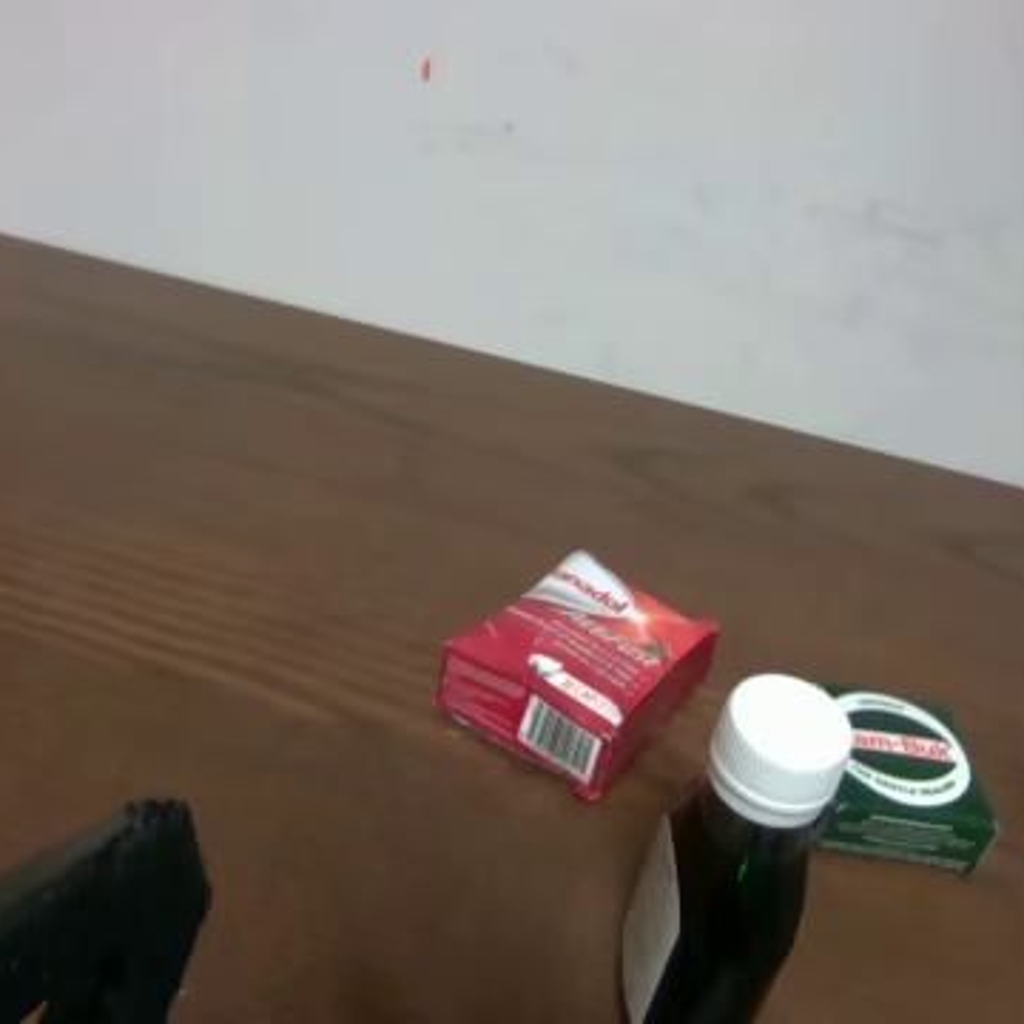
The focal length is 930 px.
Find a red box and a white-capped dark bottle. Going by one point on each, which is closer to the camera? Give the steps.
Red box: pixel (576, 669), depth ≈ 31.8 cm
White-capped dark bottle: pixel (732, 871), depth ≈ 21.2 cm
Compare the depths: 21.2 < 31.8
Answer: white-capped dark bottle
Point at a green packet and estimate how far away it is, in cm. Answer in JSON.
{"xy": [911, 783], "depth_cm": 32.3}
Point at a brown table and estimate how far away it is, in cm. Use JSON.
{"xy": [129, 570], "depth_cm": 37.0}
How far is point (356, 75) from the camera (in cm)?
54.9
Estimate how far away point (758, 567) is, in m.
0.47
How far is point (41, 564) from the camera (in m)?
0.36
